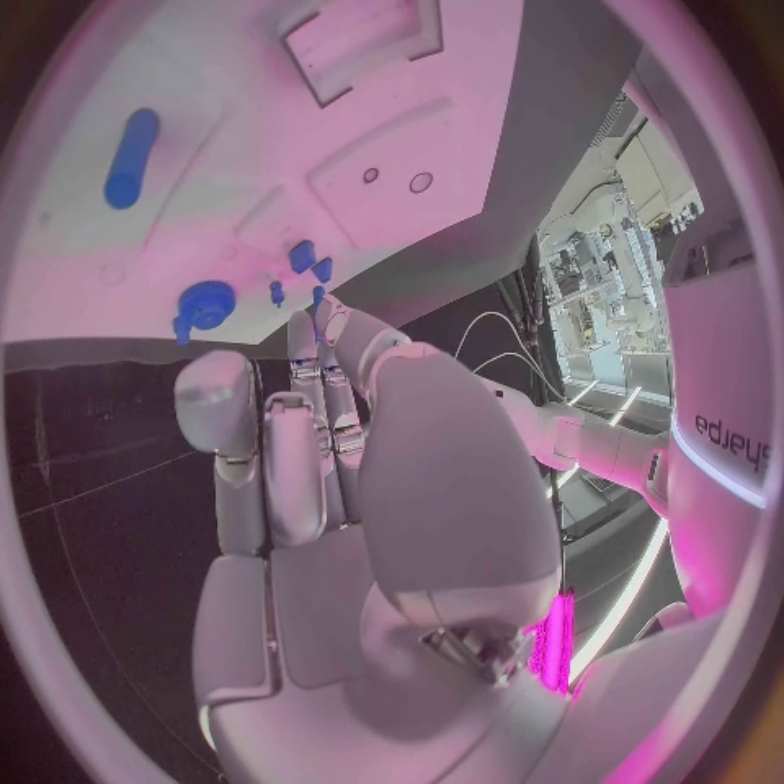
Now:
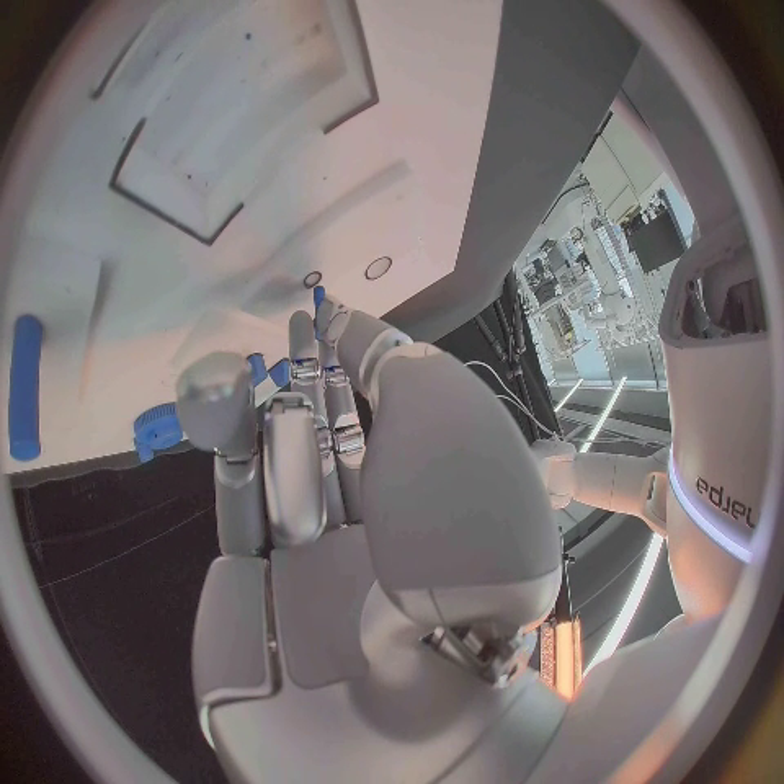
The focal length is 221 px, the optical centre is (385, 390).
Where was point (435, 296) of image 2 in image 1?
[463, 238]
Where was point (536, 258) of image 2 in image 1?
[563, 249]
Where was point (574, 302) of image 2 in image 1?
[597, 300]
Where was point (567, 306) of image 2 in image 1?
[590, 302]
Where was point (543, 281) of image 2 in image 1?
[567, 273]
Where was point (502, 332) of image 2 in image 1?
[521, 302]
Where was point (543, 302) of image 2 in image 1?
[566, 294]
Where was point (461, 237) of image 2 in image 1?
[490, 179]
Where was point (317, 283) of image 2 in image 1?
[372, 182]
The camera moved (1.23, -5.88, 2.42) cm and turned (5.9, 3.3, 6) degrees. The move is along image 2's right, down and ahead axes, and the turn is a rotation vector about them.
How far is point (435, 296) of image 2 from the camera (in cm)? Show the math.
Same point in image 1: (463, 238)
Lens distortion: too large to triangulate
Depth ≈ 29.3 cm
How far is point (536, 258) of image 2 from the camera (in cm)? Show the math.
Same point in image 1: (563, 249)
Lens distortion: too large to triangulate
Depth ≈ 275.1 cm
